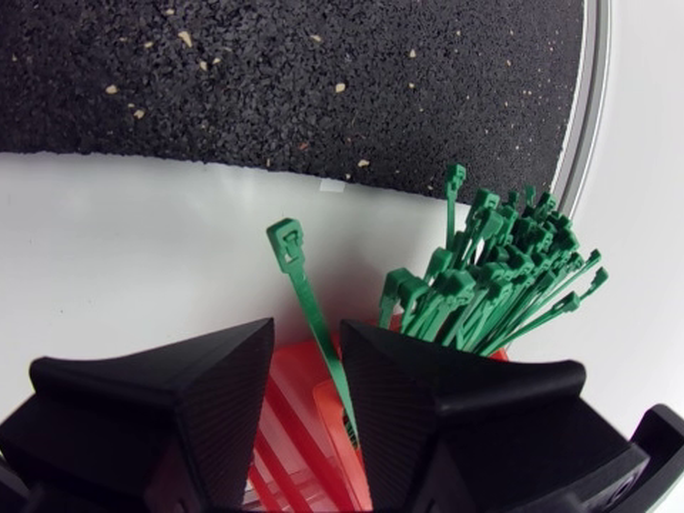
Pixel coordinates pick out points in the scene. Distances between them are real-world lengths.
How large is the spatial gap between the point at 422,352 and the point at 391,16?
135 mm

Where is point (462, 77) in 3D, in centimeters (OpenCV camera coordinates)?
(7.2, -10.2, 15.8)

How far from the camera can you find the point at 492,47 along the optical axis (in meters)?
0.162

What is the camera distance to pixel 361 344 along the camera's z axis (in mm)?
83

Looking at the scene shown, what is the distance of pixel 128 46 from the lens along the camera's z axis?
68 millimetres

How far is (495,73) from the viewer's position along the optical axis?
17.4 centimetres

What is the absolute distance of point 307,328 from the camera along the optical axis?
0.198 metres

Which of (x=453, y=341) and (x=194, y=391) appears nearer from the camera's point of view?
(x=194, y=391)

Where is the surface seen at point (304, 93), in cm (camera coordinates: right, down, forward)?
(-1.3, -6.2, 11.2)

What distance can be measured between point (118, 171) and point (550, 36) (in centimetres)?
34.5

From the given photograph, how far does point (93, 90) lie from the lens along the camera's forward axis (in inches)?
2.66

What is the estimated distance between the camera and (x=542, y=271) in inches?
5.13

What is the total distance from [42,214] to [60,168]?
0.063 ft

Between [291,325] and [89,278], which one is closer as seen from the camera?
[89,278]

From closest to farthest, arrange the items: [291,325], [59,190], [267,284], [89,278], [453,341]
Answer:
[59,190] → [89,278] → [453,341] → [267,284] → [291,325]

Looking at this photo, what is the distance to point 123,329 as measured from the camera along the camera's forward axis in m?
0.123

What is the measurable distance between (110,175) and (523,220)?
0.552ft

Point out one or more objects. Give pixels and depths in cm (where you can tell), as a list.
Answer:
- white tabletop (83,257): 9.8 cm
- red box (294,426): 14.8 cm
- single tie (295,271)
